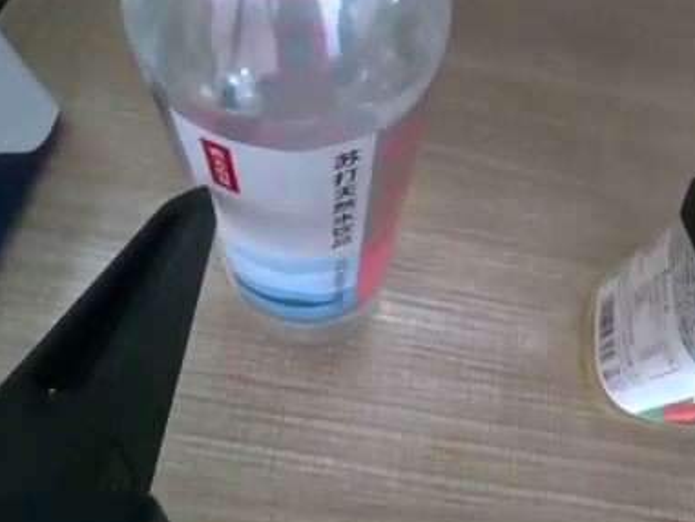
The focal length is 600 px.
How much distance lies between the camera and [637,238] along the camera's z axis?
0.885ft

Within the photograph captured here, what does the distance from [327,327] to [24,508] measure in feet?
0.576

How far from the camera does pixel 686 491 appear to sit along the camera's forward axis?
22.6 cm

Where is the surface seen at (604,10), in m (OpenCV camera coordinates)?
(0.148, -0.145, 0.325)

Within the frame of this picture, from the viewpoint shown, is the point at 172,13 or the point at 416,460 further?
the point at 416,460

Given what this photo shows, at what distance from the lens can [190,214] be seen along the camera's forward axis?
115 millimetres

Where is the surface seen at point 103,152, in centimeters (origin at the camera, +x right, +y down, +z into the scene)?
(-10.8, -4.8, 27.2)

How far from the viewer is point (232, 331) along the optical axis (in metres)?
0.246

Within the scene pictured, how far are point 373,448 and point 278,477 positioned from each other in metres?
0.037

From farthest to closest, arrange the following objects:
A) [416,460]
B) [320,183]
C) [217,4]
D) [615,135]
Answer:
[615,135] → [416,460] → [320,183] → [217,4]

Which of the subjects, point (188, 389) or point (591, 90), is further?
point (591, 90)

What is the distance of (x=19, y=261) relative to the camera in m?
0.251

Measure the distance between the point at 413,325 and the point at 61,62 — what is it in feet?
0.674

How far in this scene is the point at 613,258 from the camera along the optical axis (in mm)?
265

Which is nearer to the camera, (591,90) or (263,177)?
(263,177)

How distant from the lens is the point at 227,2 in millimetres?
90

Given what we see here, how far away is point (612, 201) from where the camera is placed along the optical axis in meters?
0.276

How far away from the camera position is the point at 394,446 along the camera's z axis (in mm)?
232

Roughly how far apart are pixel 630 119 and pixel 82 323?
0.953 ft

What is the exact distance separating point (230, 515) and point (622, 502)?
0.148 m

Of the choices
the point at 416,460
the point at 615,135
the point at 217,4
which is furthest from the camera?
the point at 615,135

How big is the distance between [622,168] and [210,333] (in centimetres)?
20.9

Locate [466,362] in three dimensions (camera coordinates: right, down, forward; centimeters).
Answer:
(4.9, 4.2, 24.4)
